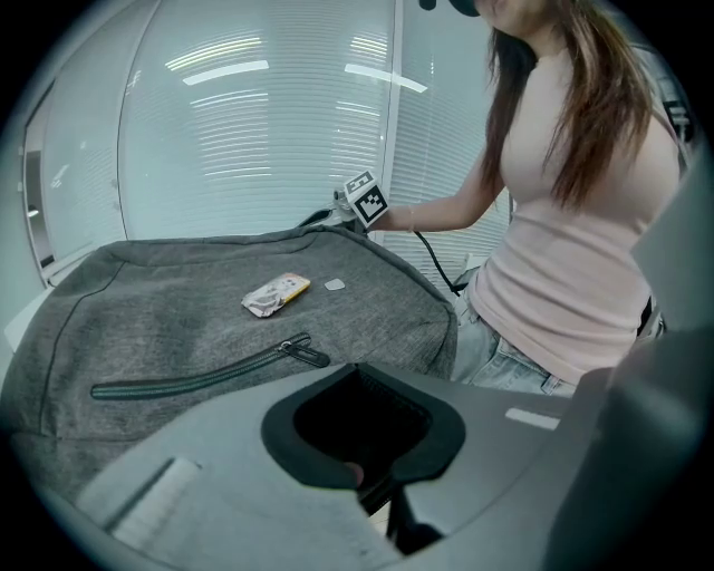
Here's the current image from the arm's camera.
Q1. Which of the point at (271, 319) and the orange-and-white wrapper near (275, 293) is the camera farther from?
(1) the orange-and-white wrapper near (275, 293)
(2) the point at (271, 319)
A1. 1

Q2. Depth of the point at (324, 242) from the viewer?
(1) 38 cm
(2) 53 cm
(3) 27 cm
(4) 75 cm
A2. 3

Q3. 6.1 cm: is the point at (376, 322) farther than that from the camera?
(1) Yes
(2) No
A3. 1

